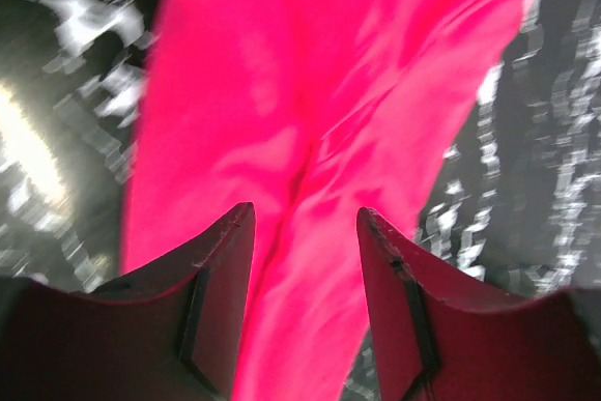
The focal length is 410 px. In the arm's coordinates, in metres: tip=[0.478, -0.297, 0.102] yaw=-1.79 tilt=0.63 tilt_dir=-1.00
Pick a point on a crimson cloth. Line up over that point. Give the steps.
Crimson cloth: at (332, 39)
Spot straight below the gripper: (242, 143)
Error right in the picture ≈ 0.046 m
Error up in the picture ≈ 0.051 m
Picture right, in the arm's axes = (cos(yaw), sin(yaw)) = (cos(-1.79), sin(-1.79)) = (-0.217, -0.976)
Picture up, in the arm's axes = (-sin(yaw), cos(yaw)) = (0.976, -0.217)
Move = error right × picture right + error up × picture up = 0.046 × (-0.217, -0.976) + 0.051 × (0.976, -0.217) = (0.040, -0.056) m
New position = tip + move = (0.478, -0.297) + (0.040, -0.056) = (0.518, -0.353) m
Distance to move = √(0.040² + (-0.056)²) = 0.069 m
Already lined up (within 0.02 m)? 0.069 ≥ 0.02, so no
